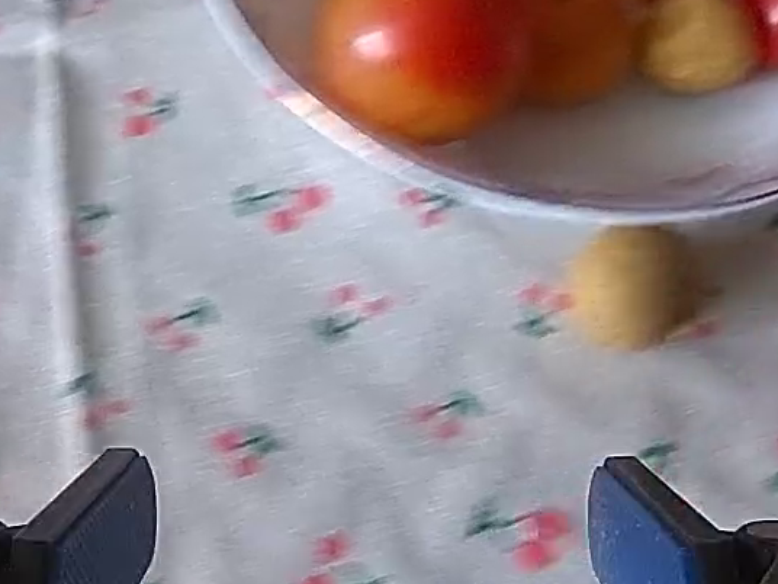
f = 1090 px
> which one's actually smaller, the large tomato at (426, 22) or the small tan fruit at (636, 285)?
The small tan fruit
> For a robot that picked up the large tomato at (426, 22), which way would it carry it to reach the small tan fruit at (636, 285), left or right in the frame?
Right
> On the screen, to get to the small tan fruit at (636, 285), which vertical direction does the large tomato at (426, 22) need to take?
Down
